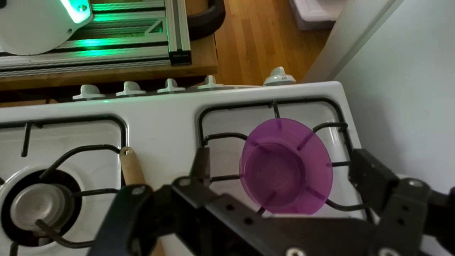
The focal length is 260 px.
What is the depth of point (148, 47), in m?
0.454
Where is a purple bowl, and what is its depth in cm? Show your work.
Location: (280, 170)
Edge pixels: (239, 165), (332, 167)
Size in the image = sqrt((332 - 239)**2 + (167 - 165)**2) = 93 px
Physical size ~ 12.0 cm
Depth = focal length * physical size / size in the image = 260 * 12.0 / 93 = 33.5 cm
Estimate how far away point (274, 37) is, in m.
1.614
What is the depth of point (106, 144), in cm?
34.5
